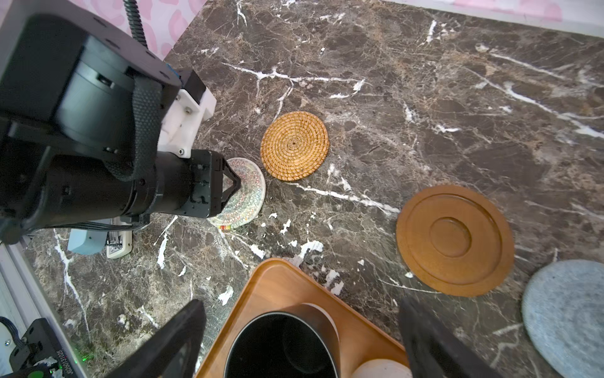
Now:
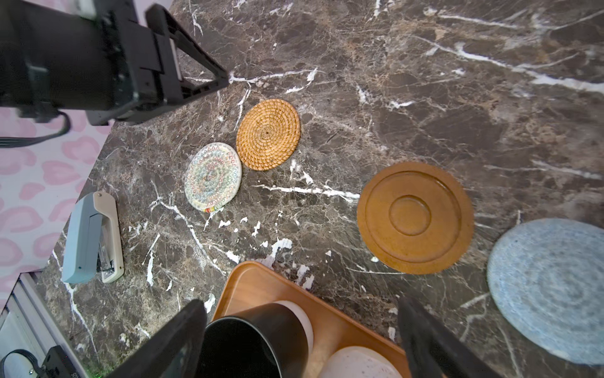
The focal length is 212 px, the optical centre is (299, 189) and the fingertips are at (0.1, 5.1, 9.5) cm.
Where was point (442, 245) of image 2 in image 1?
[480, 271]
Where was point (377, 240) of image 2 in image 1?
[415, 256]
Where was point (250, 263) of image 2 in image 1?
[277, 260]
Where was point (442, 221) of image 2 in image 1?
[482, 248]
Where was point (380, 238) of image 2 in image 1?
[418, 255]
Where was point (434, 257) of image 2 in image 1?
[472, 281]
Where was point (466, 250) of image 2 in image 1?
[503, 279]
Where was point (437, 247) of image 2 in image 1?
[475, 271]
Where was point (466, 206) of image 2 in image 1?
[507, 237]
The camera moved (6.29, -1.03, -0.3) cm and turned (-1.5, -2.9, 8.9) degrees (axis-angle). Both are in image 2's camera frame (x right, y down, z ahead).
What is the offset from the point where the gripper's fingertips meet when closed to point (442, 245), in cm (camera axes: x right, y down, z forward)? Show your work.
Same point in image 1: (480, 271)
Lens distortion: small
Without the rotation = (480, 271) rotated by (1.5, 2.9, -8.9) degrees = (508, 238)
Disparity in x = 508 − 442 = 66 px
Pixels from centre = 508 − 299 = 209 px
Depth = (focal length × move right − pixels from centre × move ahead) ÷ disparity = (212 × 6.29 − 209 × (-0.3)) ÷ 66 = (1333.48 − (-62.7)) ÷ 66 = 1396.18 ÷ 66 = 21.2 cm
Right of the camera ≈ 14.4 cm
Down from the camera ≈ 5.2 cm
Offset = (right, down, depth) − fingertips = (14.4, 5.2, 21.2) − (0.1, 5.1, 9.5) = (14.3, 0.1, 11.7) cm
Would closing now pinch that exact spot? no
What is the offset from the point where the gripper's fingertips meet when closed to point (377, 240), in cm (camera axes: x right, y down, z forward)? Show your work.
Same point in image 1: (415, 256)
Lens distortion: small
Without the rotation = (415, 256) rotated by (1.5, 2.9, -8.9) degrees = (437, 232)
Disparity in x = 437 − 377 = 60 px
Pixels from centre = 437 − 299 = 138 px
Depth = (focal length × move right − pixels from centre × move ahead) ÷ disparity = (212 × 6.29 − 138 × (-0.3)) ÷ 60 = (1333.48 − (-41.4)) ÷ 60 = 1374.88 ÷ 60 = 22.9 cm
Right of the camera ≈ 8.4 cm
Down from the camera ≈ 5.1 cm
Offset = (right, down, depth) − fingertips = (8.4, 5.1, 22.9) − (0.1, 5.1, 9.5) = (8.3, 0.0, 13.4) cm
Would closing now pinch that exact spot? no
